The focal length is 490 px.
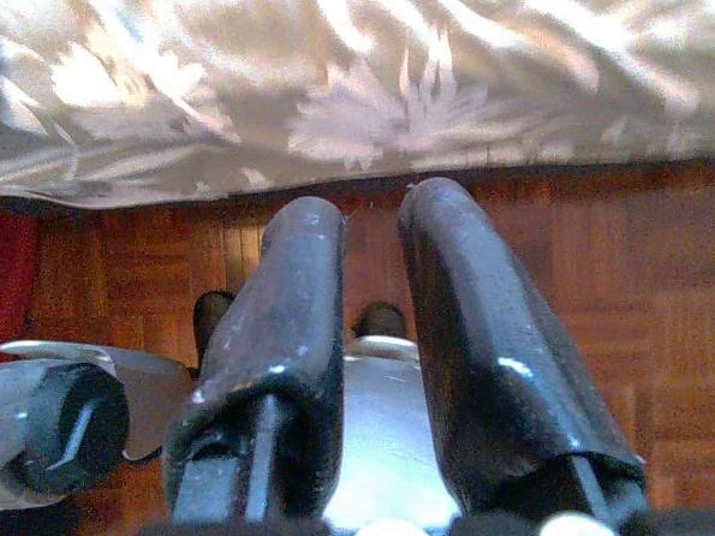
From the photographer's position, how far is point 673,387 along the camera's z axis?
705 millimetres

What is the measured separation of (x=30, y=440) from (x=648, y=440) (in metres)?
0.775

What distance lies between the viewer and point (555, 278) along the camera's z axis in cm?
69.7

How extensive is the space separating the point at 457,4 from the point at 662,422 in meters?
0.703

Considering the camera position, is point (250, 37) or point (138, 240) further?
point (138, 240)

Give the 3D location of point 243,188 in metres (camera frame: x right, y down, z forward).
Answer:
(-0.115, -0.080, 0.480)

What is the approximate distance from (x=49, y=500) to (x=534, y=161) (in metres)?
0.470

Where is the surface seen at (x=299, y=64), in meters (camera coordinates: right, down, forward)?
(-0.036, -0.127, 0.297)

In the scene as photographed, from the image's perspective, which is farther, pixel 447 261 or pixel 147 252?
pixel 147 252

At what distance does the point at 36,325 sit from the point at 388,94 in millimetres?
692

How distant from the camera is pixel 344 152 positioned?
39.6 cm

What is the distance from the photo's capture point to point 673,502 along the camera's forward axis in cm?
71.1

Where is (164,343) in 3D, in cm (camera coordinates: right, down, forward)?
(-29.2, 11.3, 72.4)

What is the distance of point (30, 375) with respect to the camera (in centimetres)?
30.5

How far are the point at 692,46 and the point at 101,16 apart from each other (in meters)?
0.363

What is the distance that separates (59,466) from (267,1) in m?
0.306

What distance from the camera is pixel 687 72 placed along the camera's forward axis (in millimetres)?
311

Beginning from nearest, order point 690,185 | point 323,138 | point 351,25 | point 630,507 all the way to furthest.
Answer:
point 630,507, point 351,25, point 323,138, point 690,185

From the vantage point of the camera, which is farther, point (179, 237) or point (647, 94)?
point (179, 237)

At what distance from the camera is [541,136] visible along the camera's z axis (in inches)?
15.65

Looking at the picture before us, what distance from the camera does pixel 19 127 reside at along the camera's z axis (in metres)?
0.326

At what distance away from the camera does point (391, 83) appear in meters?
0.306

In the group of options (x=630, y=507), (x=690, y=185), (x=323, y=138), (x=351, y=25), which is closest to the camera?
(x=630, y=507)
